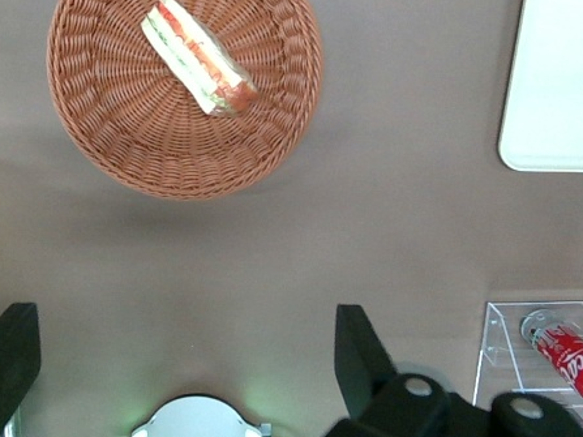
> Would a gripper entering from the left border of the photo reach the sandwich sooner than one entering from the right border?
yes
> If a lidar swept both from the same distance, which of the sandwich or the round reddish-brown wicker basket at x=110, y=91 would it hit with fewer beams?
the sandwich
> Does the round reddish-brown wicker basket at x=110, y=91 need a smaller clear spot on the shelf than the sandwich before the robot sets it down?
no
